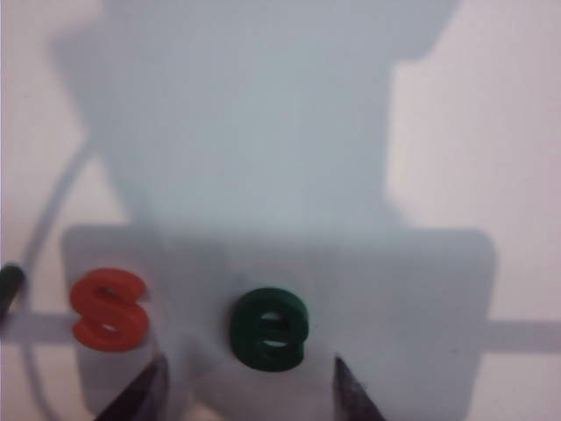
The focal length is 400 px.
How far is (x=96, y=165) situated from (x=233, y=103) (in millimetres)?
40

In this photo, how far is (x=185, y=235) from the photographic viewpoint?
0.112 m

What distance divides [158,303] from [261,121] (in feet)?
0.199

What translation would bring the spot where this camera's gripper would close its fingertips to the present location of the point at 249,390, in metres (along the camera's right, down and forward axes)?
(-0.002, 0.019, 0.028)

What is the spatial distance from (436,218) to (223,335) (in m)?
0.070

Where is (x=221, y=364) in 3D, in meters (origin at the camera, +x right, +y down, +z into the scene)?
(-0.020, 0.047, 0.122)

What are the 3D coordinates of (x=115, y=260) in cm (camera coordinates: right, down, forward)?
(-4.8, 1.4, 11.4)

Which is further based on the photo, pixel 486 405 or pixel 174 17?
pixel 486 405

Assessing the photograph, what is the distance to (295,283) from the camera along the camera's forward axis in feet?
0.376

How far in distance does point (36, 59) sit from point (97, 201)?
0.038m

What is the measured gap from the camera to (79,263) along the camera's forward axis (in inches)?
4.49

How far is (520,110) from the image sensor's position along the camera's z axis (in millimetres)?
102

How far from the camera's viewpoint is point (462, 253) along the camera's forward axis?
11.2cm

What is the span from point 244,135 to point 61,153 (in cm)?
4.9

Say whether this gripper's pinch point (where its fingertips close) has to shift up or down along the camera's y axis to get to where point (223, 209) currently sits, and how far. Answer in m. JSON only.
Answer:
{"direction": "up", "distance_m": 0.037}

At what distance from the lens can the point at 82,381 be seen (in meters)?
0.124

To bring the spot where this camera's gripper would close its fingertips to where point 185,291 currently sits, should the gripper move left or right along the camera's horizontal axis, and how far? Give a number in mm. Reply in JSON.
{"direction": "left", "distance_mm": 20}

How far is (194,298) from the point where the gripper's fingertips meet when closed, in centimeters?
2.9

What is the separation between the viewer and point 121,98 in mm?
103

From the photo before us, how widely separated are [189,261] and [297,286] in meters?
0.032

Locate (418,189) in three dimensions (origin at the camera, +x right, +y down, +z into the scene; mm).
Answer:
(36, -5, 107)

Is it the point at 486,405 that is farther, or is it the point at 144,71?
the point at 486,405

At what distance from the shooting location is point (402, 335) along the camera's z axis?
11.8 cm

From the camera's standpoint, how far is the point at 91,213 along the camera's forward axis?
0.110m

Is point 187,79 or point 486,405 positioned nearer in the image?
point 187,79
